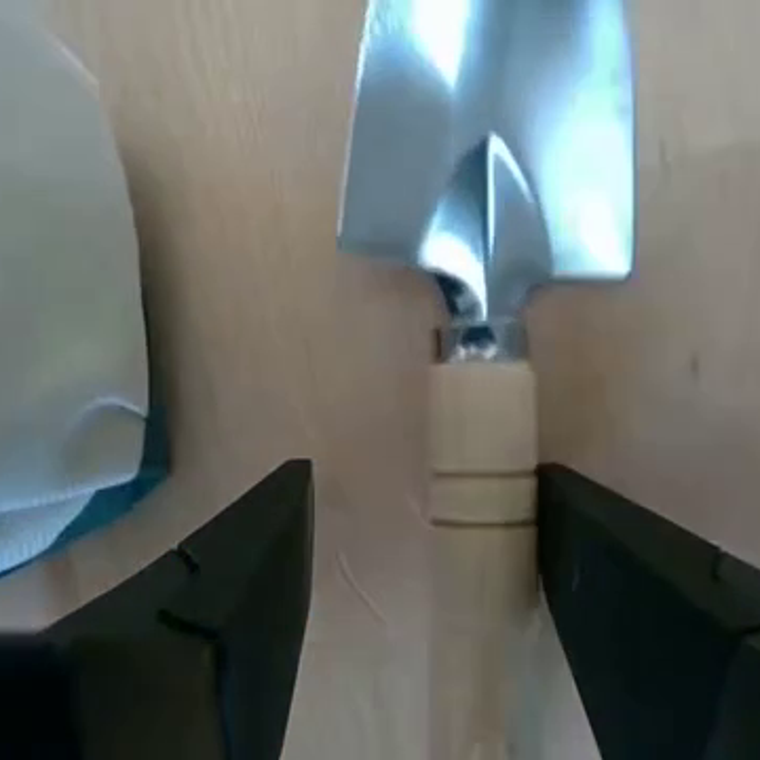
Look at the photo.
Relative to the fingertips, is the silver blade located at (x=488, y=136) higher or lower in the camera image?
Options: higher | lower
higher
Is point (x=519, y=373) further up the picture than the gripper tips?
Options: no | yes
yes
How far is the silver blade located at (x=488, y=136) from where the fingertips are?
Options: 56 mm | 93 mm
56 mm
